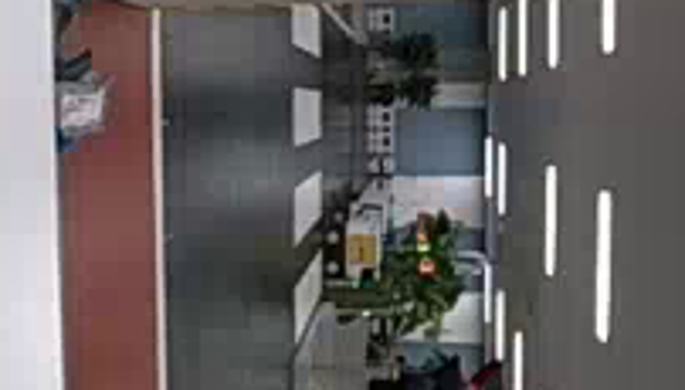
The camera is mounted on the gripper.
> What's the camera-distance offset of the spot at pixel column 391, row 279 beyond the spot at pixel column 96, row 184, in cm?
Approximately 688 cm.
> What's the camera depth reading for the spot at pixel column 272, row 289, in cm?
Approximately 570 cm.
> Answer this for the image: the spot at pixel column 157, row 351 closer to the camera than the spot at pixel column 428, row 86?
Yes.
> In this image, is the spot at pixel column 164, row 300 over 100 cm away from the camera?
Yes.
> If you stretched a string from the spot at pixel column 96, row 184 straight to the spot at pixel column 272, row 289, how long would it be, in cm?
Approximately 332 cm.
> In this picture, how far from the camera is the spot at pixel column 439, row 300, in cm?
Approximately 928 cm.
